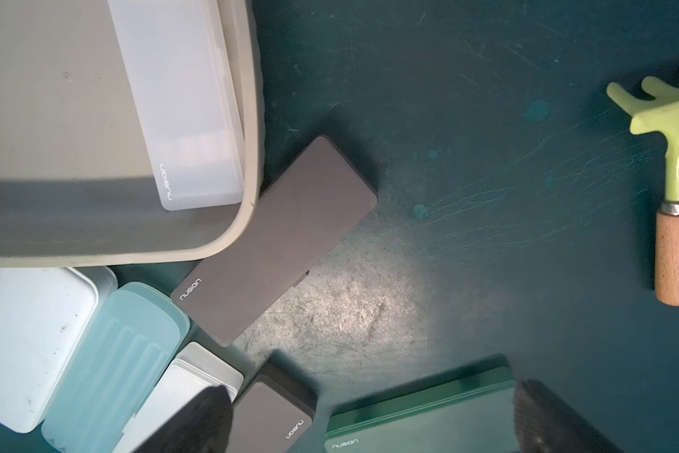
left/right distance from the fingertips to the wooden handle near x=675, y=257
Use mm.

right: 248

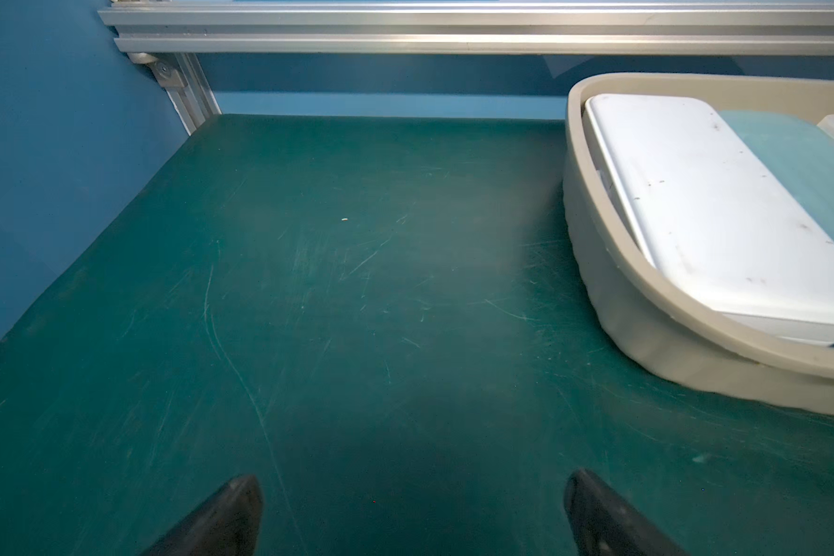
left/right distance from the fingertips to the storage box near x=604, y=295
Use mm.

right: 107

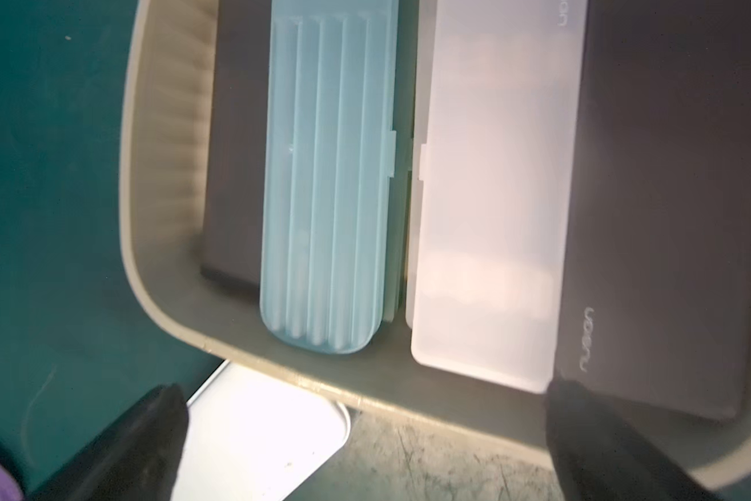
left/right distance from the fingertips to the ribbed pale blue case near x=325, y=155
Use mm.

left: 20

